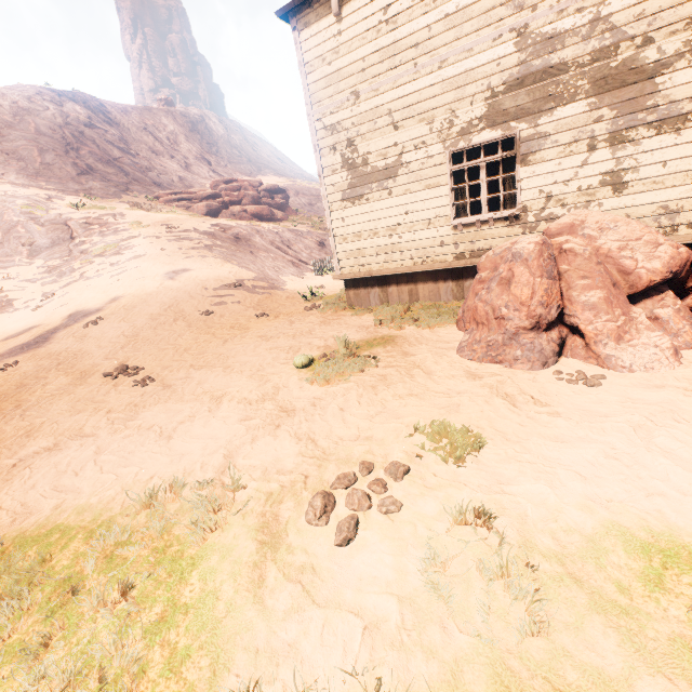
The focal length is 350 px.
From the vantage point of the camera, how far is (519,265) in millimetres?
4543

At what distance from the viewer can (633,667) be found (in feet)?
5.02

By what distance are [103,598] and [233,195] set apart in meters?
35.0

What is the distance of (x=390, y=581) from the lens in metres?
2.11

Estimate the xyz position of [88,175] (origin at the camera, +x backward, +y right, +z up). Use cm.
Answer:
(-3170, -2363, 1560)

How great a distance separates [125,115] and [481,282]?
6504 centimetres

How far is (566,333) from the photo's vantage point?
184 inches

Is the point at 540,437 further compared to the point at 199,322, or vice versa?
the point at 199,322

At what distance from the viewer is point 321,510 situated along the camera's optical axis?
2.66 m

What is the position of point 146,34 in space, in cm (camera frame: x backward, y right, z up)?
(-7000, -4036, 6311)

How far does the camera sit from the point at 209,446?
13.3 ft

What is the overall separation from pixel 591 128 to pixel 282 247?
20.6 metres

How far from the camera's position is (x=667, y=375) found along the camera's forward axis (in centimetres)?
373

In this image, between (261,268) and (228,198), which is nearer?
(261,268)

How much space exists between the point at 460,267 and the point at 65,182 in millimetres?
36897

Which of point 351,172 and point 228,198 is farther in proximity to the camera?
point 228,198

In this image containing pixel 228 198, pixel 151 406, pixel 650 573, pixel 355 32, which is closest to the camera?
pixel 650 573

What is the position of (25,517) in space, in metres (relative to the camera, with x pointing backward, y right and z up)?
(-3.34, -3.10, -1.66)

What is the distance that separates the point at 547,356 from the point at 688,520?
2.51 m

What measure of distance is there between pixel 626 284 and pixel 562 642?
4.46 meters

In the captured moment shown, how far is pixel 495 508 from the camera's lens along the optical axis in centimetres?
246

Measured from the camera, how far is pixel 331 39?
7.82 metres

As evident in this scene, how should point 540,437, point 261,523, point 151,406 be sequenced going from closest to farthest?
1. point 261,523
2. point 540,437
3. point 151,406
